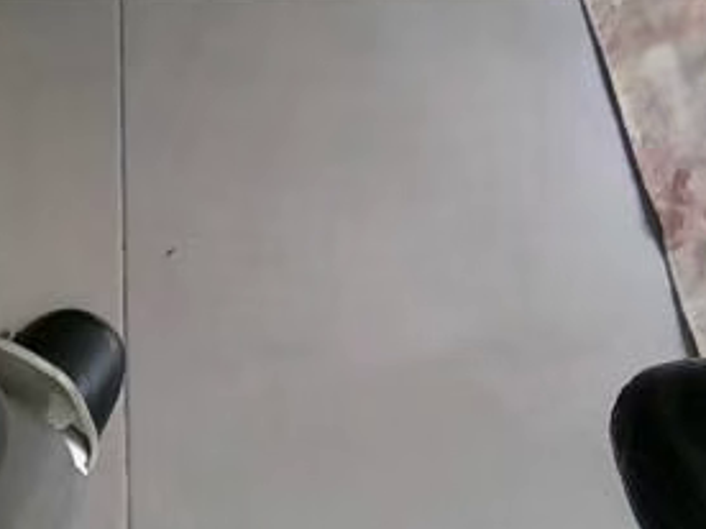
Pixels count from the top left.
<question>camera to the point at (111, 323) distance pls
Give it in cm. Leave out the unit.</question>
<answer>63.6</answer>
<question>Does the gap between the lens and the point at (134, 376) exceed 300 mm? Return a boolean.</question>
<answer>True</answer>
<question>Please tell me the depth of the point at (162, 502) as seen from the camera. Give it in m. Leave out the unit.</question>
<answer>0.636</answer>
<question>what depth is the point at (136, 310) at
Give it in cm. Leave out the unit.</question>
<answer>63.9</answer>
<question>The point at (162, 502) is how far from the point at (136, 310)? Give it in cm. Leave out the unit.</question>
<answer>12.1</answer>
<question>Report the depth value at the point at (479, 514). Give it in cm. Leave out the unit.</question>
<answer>66.9</answer>
